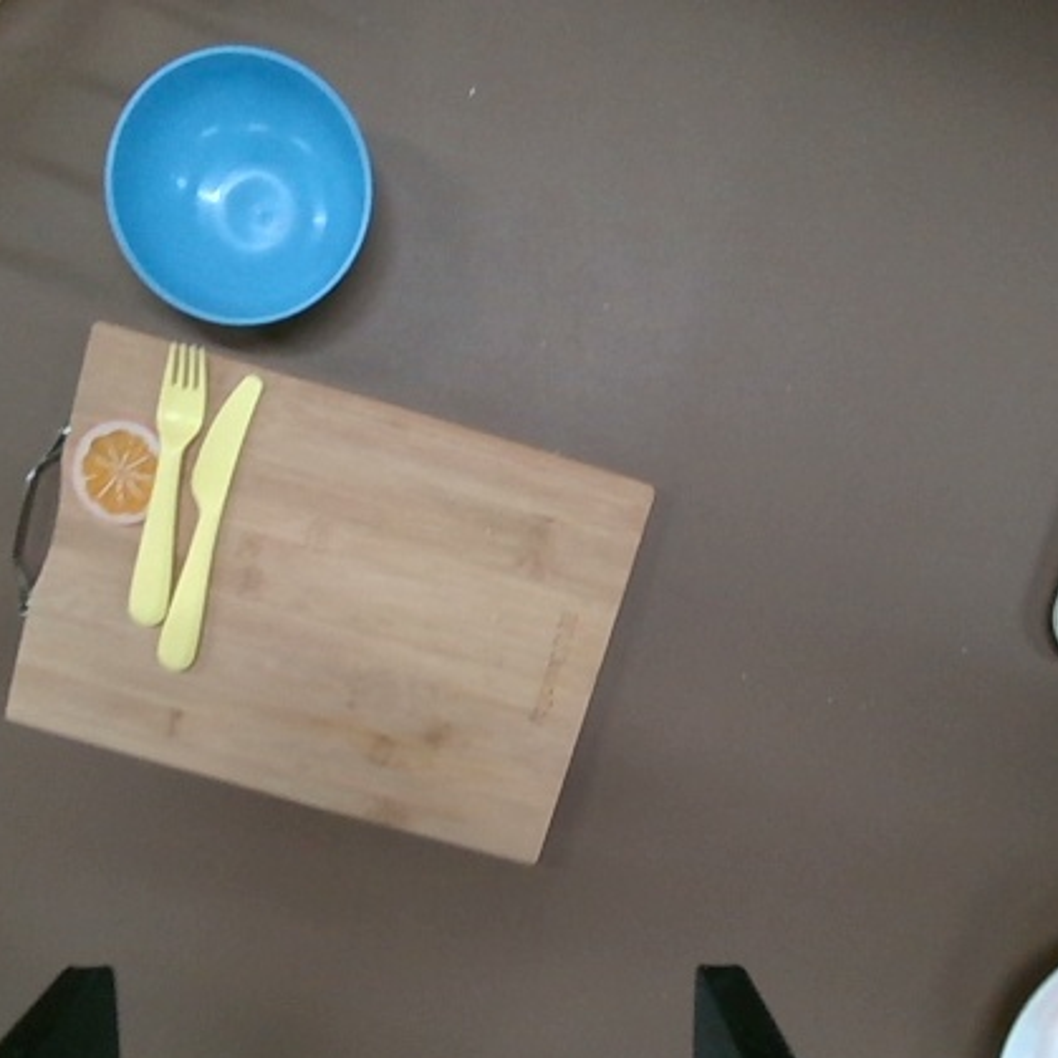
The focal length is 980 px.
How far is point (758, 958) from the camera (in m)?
0.620
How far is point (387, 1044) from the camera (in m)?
0.624
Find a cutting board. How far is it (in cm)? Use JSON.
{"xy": [420, 579], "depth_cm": 57.0}
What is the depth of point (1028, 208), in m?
0.555
